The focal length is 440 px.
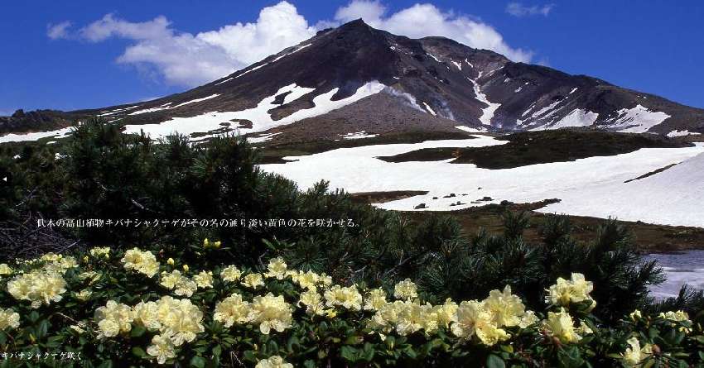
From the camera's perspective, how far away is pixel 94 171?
17.3 feet

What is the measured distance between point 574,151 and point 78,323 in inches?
2288

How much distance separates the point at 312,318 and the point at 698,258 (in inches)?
563

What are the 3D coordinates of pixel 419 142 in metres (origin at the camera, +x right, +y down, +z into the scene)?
(11.60, -7.11, 75.69)

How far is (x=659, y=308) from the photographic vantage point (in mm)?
3422

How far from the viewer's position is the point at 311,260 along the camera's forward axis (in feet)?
13.7

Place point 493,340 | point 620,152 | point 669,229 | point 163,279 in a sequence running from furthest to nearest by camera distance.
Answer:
point 620,152, point 669,229, point 163,279, point 493,340

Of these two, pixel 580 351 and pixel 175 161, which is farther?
pixel 175 161

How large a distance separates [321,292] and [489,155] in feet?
169

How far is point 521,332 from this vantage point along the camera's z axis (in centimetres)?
199

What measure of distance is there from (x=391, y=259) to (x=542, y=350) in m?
2.95

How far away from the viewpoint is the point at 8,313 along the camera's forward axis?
2.17 metres

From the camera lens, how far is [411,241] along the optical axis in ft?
16.7

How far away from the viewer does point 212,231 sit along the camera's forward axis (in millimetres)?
4832

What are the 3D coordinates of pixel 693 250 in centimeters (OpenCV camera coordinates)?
(1111, 218, 1432)

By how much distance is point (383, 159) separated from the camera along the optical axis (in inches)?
2173

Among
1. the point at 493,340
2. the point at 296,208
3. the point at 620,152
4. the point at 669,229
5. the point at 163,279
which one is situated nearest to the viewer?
the point at 493,340

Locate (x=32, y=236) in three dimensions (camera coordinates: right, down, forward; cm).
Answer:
(-508, 84, 701)

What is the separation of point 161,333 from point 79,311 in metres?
0.95

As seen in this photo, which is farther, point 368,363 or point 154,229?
point 154,229

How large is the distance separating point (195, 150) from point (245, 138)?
0.76 m

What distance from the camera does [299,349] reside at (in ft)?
6.98

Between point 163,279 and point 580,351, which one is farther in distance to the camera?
point 163,279
